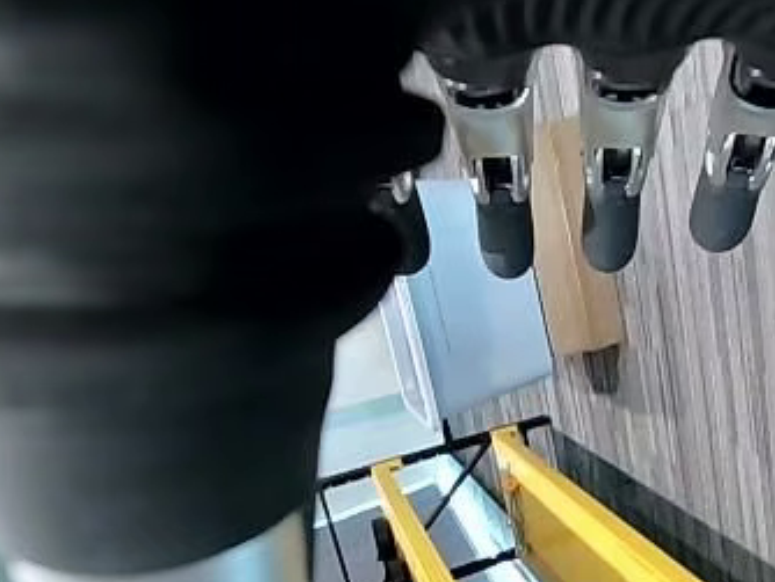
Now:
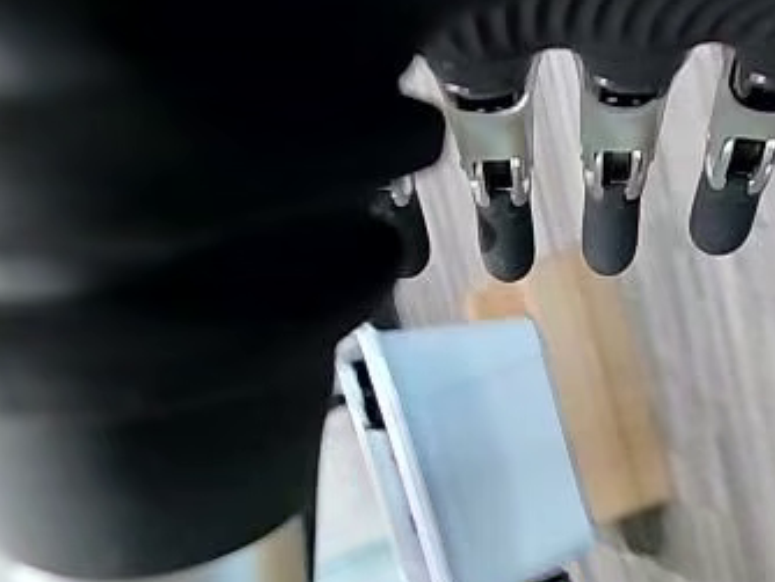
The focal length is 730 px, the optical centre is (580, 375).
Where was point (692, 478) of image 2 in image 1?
[637, 326]
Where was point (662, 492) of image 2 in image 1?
[614, 337]
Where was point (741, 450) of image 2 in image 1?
[668, 298]
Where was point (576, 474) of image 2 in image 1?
[543, 314]
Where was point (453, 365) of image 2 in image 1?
[444, 212]
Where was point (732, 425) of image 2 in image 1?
[663, 277]
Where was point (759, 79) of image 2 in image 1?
on the gripper
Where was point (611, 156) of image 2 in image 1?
on the gripper
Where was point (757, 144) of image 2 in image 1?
on the gripper
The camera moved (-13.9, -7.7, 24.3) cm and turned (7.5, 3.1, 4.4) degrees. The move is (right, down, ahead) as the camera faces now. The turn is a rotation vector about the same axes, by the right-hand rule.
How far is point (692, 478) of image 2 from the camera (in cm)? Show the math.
In image 1: (637, 326)
Lens distortion: small
Without the rotation = (637, 326) rotated by (-7.5, -3.1, -4.4) degrees = (597, 419)
Disparity in x = 597 − 692 = -95 px
Pixels from centre = 597 − 580 = 17 px
Depth = (focal length × move right − pixels from centre × move ahead) / disparity = (730 × (-13.9) − 17 × 24.3) / (-95) = (-10147 − 413.1) / (-95) = -10560.1 / (-95) = 111.2 cm
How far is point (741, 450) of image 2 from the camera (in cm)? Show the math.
In image 1: (668, 298)
Lens distortion: small
Without the rotation = (668, 298) rotated by (-7.5, -3.1, -4.4) degrees = (625, 389)
Disparity in x = 625 − 741 = -116 px
Pixels from centre = 625 − 580 = 45 px
Depth = (focal length × move right − pixels from centre × move ahead) / disparity = (730 × (-13.9) − 45 × 24.3) / (-116) = (-10147 − 1093.5) / (-116) = -11240.5 / (-116) = 96.9 cm
